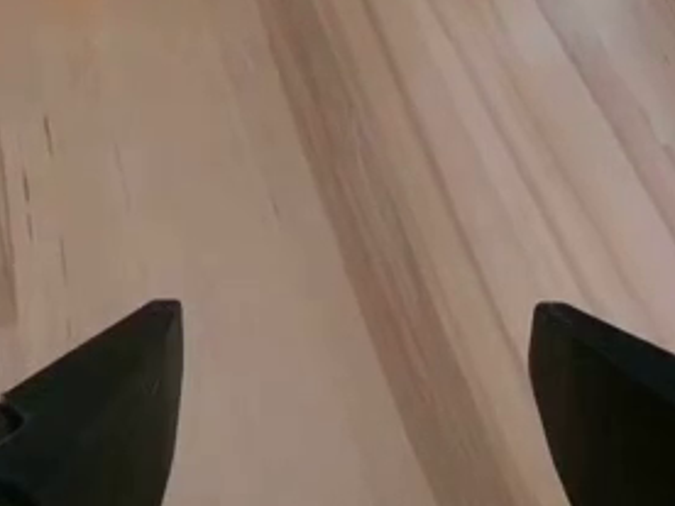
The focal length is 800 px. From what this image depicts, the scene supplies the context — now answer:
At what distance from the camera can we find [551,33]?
0.369 m

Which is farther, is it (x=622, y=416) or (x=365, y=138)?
(x=365, y=138)

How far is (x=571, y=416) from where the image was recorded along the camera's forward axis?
0.316 feet

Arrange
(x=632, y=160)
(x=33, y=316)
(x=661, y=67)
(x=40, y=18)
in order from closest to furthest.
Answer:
(x=33, y=316)
(x=40, y=18)
(x=632, y=160)
(x=661, y=67)

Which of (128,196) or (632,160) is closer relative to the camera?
(128,196)

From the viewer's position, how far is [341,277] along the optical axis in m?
0.280

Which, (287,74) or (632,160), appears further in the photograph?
(632,160)

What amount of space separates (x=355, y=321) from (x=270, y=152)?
2.80 inches

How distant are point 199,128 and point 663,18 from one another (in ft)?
0.829

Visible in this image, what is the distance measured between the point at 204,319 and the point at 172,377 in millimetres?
164

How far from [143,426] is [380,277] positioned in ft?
0.667

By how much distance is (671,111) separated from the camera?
37.1 centimetres

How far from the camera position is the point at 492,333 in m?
0.289

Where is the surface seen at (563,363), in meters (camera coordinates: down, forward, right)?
(0.013, 0.098, 0.027)

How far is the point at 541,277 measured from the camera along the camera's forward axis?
30.6cm

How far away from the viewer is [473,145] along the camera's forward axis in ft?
1.066

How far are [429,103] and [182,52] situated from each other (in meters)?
0.103

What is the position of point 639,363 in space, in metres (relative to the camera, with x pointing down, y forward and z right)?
(0.012, 0.087, 0.032)

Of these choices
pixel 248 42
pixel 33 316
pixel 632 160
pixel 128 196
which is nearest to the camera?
pixel 33 316

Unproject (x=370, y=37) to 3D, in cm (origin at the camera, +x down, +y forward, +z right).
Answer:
(-9.2, 33.4, 1.4)

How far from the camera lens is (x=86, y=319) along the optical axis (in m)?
0.247

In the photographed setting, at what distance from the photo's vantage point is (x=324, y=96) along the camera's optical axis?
12.34 inches

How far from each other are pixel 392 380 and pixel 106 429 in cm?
20.2
